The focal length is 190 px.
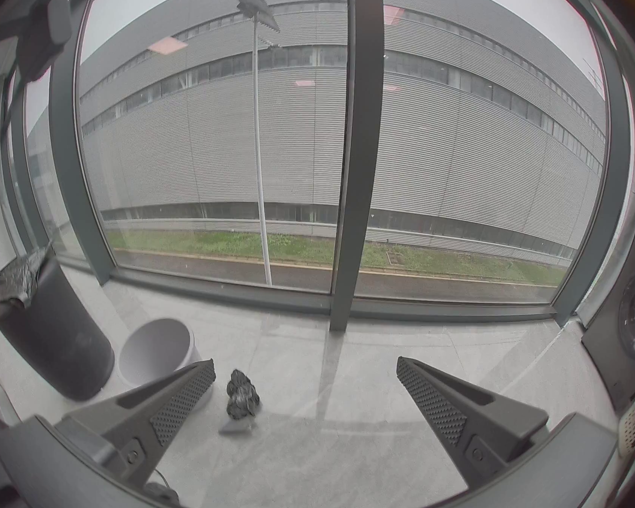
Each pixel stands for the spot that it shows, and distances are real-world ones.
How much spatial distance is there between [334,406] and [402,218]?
0.659m

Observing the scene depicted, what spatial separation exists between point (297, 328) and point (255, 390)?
289 mm

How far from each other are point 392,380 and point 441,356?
9.27 inches

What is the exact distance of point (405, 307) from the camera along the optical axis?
784 mm

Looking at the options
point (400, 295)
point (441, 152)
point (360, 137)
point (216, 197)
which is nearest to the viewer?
point (360, 137)

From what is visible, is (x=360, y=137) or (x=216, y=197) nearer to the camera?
(x=360, y=137)

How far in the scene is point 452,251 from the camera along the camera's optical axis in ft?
2.341

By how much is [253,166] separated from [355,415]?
84.9 centimetres

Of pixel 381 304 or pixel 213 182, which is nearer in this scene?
pixel 213 182

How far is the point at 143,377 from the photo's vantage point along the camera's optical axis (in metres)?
0.368

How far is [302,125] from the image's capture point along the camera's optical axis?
0.539 m

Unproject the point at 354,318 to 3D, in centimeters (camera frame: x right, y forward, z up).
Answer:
(15.5, 78.7, -26.6)

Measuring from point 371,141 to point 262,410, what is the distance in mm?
768

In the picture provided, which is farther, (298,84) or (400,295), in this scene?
(400,295)

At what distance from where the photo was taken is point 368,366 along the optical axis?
605mm

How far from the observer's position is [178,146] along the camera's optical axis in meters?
0.579

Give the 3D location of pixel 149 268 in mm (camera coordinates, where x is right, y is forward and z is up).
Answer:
(-968, 893, -75)

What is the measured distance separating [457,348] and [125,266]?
5.977 feet

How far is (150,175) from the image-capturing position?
0.634 meters

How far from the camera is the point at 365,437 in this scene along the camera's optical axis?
408 millimetres

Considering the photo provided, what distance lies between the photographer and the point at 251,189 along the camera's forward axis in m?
0.654

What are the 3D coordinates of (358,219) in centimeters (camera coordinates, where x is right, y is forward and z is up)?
(10.7, 50.7, 8.9)

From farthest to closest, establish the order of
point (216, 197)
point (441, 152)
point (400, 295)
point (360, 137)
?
1. point (400, 295)
2. point (216, 197)
3. point (441, 152)
4. point (360, 137)
